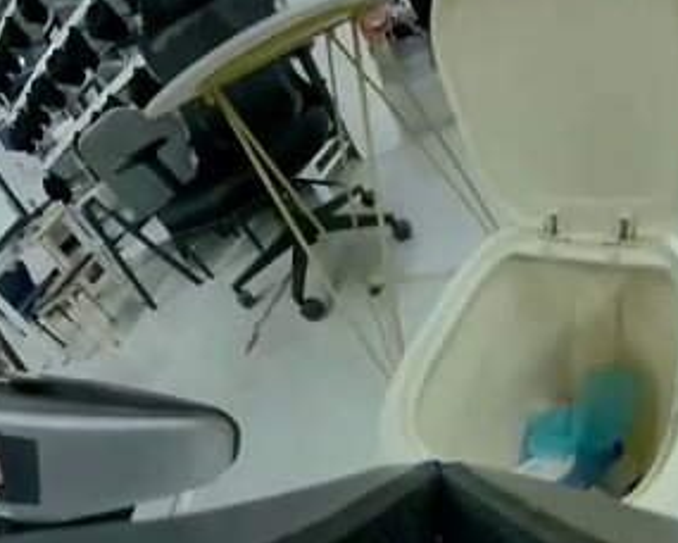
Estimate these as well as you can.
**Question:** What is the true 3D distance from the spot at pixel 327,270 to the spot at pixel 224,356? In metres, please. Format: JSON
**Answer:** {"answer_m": 0.44}

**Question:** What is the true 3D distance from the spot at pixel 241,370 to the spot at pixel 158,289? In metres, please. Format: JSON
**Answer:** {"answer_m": 1.26}

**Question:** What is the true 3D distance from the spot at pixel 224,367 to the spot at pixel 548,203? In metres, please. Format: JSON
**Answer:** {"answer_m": 1.10}

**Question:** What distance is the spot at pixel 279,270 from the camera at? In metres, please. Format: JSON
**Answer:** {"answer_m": 1.47}

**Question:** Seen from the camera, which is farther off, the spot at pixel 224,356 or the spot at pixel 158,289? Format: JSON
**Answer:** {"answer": "spot at pixel 158,289"}

